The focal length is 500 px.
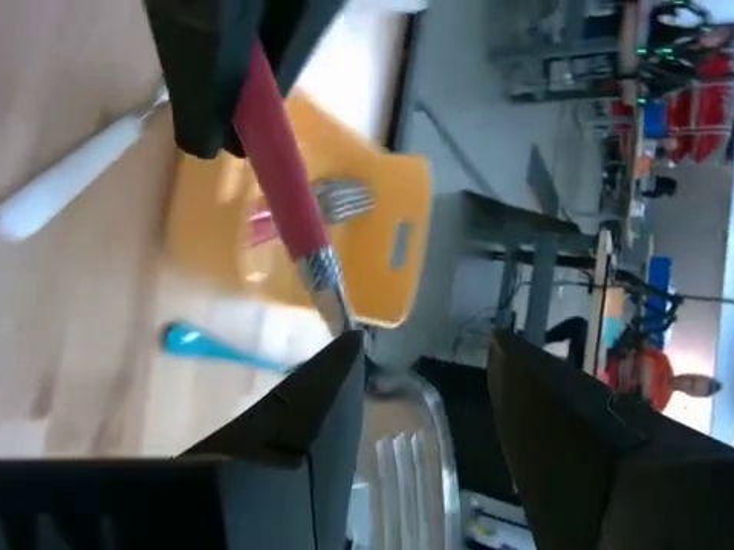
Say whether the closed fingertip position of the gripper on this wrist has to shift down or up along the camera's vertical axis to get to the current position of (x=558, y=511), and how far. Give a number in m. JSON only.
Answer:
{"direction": "down", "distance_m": 0.018}

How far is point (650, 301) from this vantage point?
3.211 m

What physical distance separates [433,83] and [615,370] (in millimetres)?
2102

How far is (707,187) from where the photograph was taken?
13.711ft

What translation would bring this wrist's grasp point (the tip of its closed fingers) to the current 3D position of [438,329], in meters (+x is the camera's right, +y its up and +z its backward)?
(0.391, -0.290, -2.723)

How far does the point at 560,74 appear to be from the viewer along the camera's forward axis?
139.51 inches

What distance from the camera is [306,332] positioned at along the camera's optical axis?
1.399 ft

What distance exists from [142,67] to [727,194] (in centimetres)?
497.4

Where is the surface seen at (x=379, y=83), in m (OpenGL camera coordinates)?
(0.013, 0.187, -0.486)

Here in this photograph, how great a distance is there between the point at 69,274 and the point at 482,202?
3.040m

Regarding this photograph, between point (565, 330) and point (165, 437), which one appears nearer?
point (165, 437)

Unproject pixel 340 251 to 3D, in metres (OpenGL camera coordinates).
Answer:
(-0.023, 0.021, -0.446)

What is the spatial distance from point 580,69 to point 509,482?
281.0cm

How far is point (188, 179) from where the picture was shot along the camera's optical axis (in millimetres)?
307

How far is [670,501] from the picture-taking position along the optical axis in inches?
2.01

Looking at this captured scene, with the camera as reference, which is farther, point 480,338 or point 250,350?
point 480,338

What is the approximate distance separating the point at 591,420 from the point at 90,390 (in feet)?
0.901

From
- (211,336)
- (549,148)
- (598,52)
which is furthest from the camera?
(549,148)

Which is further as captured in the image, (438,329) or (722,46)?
(722,46)

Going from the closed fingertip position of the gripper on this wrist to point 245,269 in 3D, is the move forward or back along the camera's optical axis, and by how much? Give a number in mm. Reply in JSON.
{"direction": "forward", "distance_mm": 161}

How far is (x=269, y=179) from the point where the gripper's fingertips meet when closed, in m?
0.062

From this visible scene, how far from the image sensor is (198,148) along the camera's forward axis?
5.47 inches

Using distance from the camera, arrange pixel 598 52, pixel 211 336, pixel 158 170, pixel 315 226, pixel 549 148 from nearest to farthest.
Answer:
1. pixel 315 226
2. pixel 158 170
3. pixel 211 336
4. pixel 598 52
5. pixel 549 148

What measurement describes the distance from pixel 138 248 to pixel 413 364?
2.395 m

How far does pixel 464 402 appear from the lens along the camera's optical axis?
232.9 centimetres

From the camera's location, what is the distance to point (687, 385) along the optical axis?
307.7 cm

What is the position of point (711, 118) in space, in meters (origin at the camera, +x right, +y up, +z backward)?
(3.138, 1.426, -4.354)
